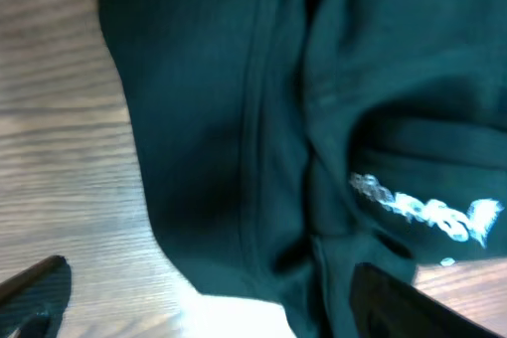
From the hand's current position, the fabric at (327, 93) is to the right.
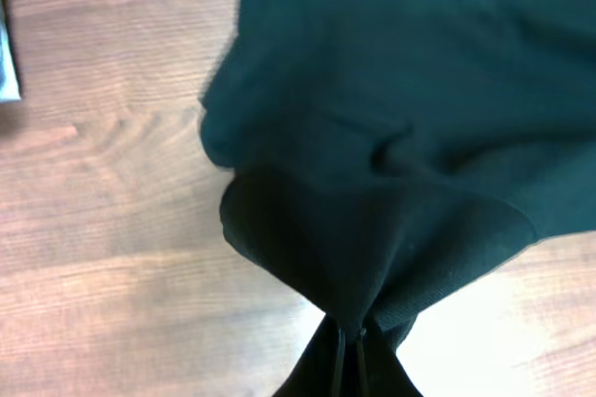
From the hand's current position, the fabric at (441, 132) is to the right.
